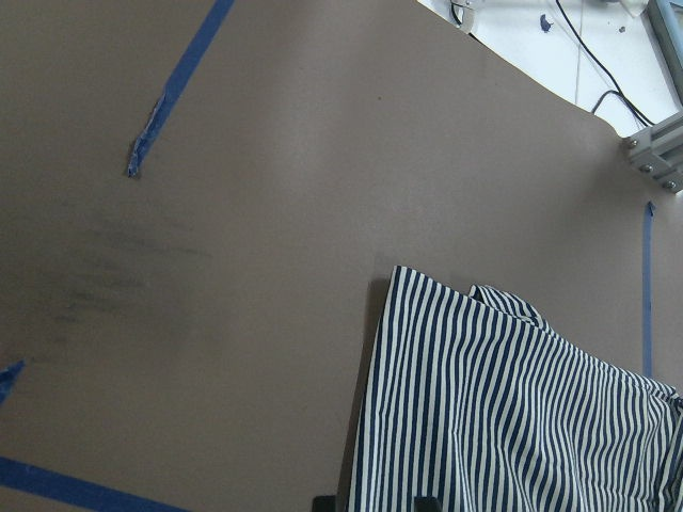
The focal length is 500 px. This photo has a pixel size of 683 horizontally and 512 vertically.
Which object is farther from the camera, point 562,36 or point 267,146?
point 562,36

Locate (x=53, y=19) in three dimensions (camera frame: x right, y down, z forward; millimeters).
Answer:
(-159, -132, 272)

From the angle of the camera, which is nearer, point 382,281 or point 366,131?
point 382,281

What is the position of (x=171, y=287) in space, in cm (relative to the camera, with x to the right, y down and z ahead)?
(-8.8, 1.5, 25.5)

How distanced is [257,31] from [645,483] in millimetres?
415

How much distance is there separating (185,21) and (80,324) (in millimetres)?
195

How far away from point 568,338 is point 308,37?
28.6 cm

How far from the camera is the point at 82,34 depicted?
276 millimetres

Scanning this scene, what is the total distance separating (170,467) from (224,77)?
8.78 inches

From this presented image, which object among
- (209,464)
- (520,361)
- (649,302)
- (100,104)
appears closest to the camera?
(209,464)

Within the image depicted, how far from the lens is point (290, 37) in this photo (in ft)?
1.112

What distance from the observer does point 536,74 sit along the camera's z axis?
636 millimetres

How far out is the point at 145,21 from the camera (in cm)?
29.5

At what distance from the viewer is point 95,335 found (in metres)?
0.233

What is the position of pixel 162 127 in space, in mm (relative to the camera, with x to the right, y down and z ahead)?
(-101, -74, 279)

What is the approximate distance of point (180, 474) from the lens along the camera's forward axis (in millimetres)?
231

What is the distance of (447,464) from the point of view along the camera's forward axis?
0.941ft

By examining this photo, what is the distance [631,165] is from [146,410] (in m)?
0.458

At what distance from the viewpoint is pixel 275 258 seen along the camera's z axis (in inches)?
11.20

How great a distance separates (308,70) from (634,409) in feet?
1.106

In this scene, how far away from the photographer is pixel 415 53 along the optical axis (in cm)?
38.8

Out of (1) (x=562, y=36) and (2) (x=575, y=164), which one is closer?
(2) (x=575, y=164)

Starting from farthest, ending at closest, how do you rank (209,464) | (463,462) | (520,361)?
(520,361) → (463,462) → (209,464)
